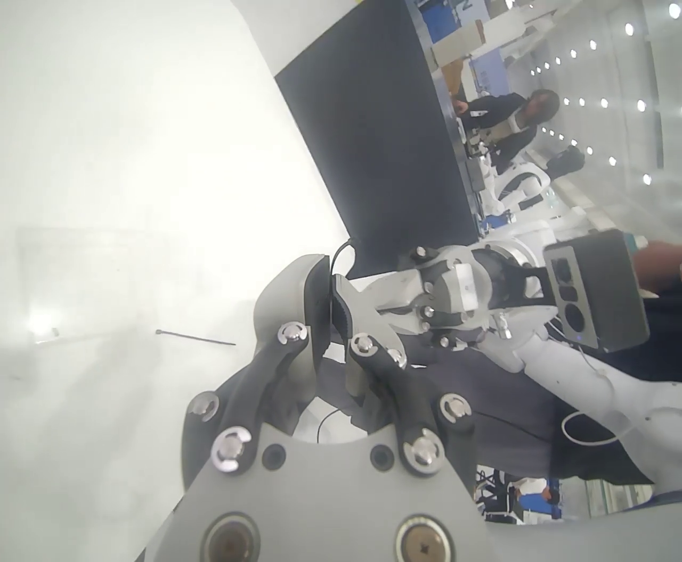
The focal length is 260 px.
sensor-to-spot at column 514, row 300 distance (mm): 230
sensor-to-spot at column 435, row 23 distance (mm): 3993
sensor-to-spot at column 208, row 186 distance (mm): 351
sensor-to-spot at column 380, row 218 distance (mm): 836
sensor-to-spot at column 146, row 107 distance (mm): 298
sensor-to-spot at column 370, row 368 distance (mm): 80
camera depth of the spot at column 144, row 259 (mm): 273
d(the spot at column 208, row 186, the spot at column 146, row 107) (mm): 113
